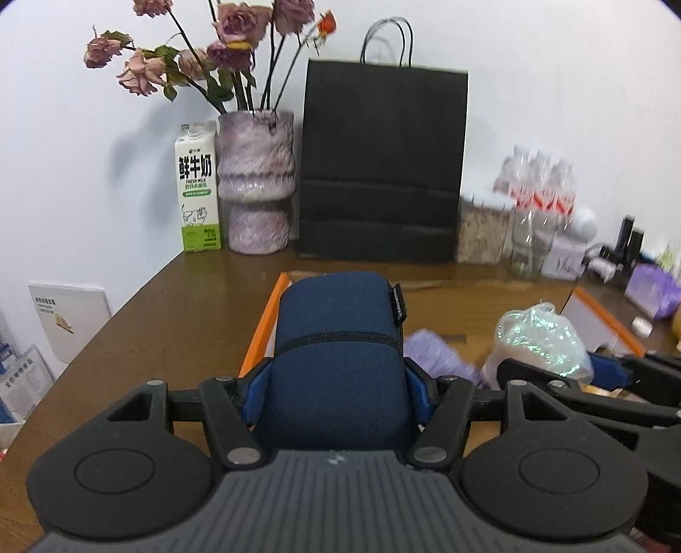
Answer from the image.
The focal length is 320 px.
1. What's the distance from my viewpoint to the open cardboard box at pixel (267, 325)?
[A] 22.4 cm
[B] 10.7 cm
[A] 22.4 cm
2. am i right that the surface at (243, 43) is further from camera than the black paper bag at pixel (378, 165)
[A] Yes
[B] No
[B] No
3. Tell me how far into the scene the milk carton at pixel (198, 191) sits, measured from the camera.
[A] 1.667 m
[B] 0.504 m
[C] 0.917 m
[B] 0.504 m
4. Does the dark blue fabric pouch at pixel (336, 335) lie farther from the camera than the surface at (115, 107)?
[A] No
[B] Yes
[A] No
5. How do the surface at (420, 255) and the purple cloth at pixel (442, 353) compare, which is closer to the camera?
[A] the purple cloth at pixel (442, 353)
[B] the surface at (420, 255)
[A] the purple cloth at pixel (442, 353)
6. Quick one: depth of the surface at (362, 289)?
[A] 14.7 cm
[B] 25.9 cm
[A] 14.7 cm
